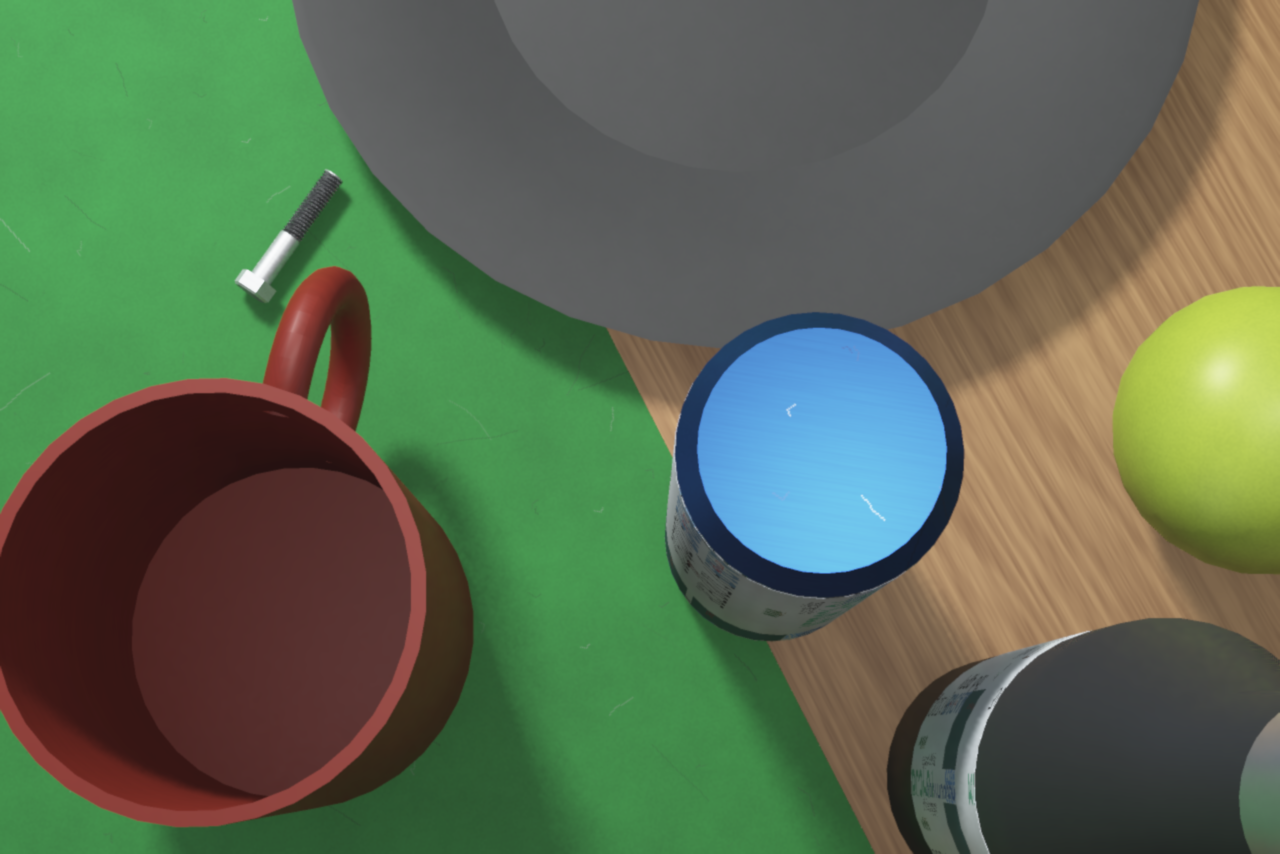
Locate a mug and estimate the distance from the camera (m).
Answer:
(230,592), 0.435 m

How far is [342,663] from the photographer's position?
432 millimetres

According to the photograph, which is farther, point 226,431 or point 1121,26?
point 1121,26

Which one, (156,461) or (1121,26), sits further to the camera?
(1121,26)

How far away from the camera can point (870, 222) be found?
0.45 meters

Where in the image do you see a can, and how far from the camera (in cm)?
(808,473), 30.8 cm

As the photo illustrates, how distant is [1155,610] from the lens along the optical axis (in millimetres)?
438

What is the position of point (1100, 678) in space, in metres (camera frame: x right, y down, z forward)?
(0.076, 0.041, 0.283)

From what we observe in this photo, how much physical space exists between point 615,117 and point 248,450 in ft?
0.43

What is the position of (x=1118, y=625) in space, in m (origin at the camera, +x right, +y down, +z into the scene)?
(0.083, 0.035, 0.299)

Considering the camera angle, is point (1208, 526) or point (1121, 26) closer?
point (1208, 526)

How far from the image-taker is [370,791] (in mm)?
427

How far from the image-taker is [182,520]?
43.9 cm

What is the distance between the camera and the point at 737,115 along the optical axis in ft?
1.50

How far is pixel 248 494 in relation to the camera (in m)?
0.44

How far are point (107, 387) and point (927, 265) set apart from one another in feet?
0.71

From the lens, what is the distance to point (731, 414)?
1.019 ft

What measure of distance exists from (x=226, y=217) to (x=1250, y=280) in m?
0.27

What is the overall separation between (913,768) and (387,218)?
0.20 meters
